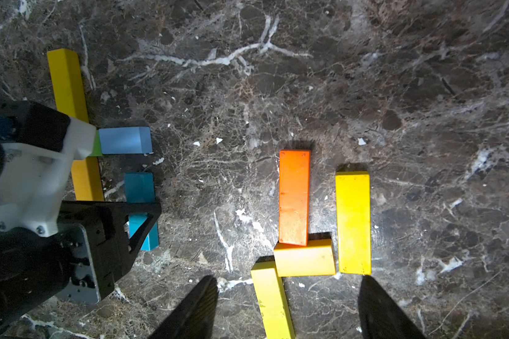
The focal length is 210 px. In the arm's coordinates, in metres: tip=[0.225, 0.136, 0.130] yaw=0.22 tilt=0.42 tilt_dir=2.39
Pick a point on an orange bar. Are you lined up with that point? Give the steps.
Orange bar: pixel (294, 196)
Going straight down, the gripper lands at: (316, 202)
Error right in the image ≈ -0.021 m
Error up in the image ≈ 0.008 m
Image right, in the arm's axes = (cos(yaw), sin(yaw)) = (cos(0.22), sin(0.22)) = (0.976, 0.218)
Image up, in the arm's axes = (-sin(yaw), cos(yaw)) = (-0.218, 0.976)
Move = error right × image right + error up × image up = -0.021 × (0.976, 0.218) + 0.008 × (-0.218, 0.976) = (-0.022, 0.003) m
Target = tip + move = (0.225, 0.136) + (-0.022, 0.003) = (0.203, 0.139) m
Length of the move = √((-0.022)² + 0.003²) = 0.022 m
Lined up (within 0.02 m)? 0.022 ≥ 0.02, so no
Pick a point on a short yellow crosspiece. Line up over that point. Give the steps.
Short yellow crosspiece: pixel (303, 258)
Going straight down, the gripper lands at: (316, 202)
Error right in the image ≈ -0.010 m
Error up in the image ≈ -0.051 m
Image right, in the arm's axes = (cos(yaw), sin(yaw)) = (cos(0.22), sin(0.22)) = (0.976, 0.218)
Image up, in the arm's axes = (-sin(yaw), cos(yaw)) = (-0.218, 0.976)
Move = error right × image right + error up × image up = -0.010 × (0.976, 0.218) + (-0.051) × (-0.218, 0.976) = (0.001, -0.052) m
Target = tip + move = (0.225, 0.136) + (0.001, -0.052) = (0.226, 0.084) m
Length of the move = √(0.001² + (-0.052)²) = 0.052 m
Already lined up (within 0.02 m)? 0.052 ≥ 0.02, so no
